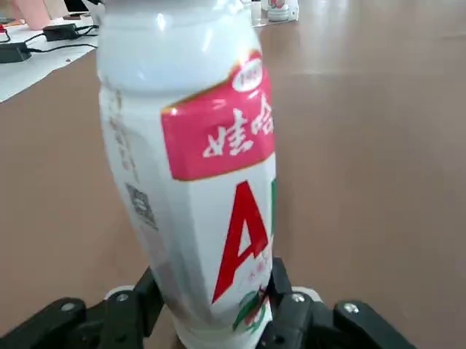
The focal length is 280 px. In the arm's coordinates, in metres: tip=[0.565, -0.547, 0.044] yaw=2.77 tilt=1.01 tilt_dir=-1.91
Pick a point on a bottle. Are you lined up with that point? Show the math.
Bottle: at (185, 97)
Where the gripper would land if lowered straight down: (226, 308)
Error right in the image ≈ 0.005 m (measured parallel to the ground, though from here the point appears left of the landing spot)
Error up in the image ≈ -0.029 m (measured parallel to the ground, though from here the point appears above the landing spot)
Image right, in the arm's axes = (cos(yaw), sin(yaw)) = (cos(2.77), sin(2.77)) = (-0.932, 0.363)
Image up, in the arm's axes = (-sin(yaw), cos(yaw)) = (-0.363, -0.932)
Move = error right · image right + error up · image up = 0.005 · (-0.932, 0.363) + (-0.029) · (-0.363, -0.932) = (0.006, 0.029) m
Target = tip + move = (0.565, -0.547) + (0.006, 0.029) = (0.571, -0.518) m
Length of the move = √(0.006² + 0.029²) = 0.030 m
Lined up (within 0.02 m)? 0.030 ≥ 0.02, so no
